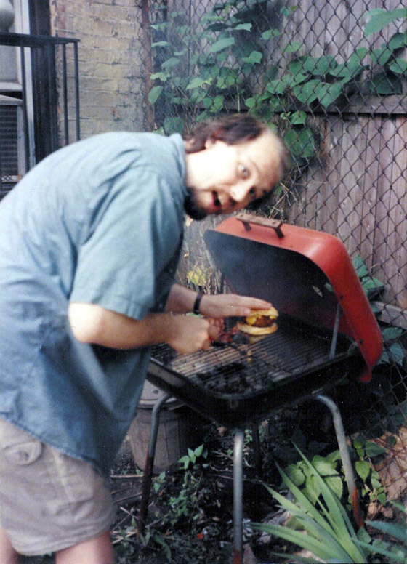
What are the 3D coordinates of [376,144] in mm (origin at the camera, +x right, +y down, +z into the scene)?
(1109, -876, 3479)

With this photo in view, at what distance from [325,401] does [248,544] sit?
0.96m

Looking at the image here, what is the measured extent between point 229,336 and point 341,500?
1102 mm

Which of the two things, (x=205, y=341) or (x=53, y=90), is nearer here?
(x=205, y=341)

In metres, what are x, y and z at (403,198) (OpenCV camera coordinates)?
(1.23, -0.51, 3.34)

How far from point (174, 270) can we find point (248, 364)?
2.36 ft

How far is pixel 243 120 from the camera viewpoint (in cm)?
195

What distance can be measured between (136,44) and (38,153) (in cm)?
147

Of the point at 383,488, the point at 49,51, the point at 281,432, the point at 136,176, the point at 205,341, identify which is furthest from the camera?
the point at 49,51

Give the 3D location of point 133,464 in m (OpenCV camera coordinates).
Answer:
(-0.48, 1.24, 3.72)

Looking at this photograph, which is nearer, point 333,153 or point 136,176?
point 136,176

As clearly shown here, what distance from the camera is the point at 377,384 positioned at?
3.41m

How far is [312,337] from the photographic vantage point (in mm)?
2795

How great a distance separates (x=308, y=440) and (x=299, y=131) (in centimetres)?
215

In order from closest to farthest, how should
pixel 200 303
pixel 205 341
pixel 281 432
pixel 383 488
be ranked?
1. pixel 205 341
2. pixel 200 303
3. pixel 383 488
4. pixel 281 432

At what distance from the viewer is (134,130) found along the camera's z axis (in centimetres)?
552

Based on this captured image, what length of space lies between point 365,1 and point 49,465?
325 cm

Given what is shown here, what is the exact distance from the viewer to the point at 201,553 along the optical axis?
286 cm

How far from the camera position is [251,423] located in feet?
7.39

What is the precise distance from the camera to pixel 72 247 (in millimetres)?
1688

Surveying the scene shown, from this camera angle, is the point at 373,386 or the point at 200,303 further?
the point at 373,386

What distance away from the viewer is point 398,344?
3324 mm

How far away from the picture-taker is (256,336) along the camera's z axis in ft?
9.25
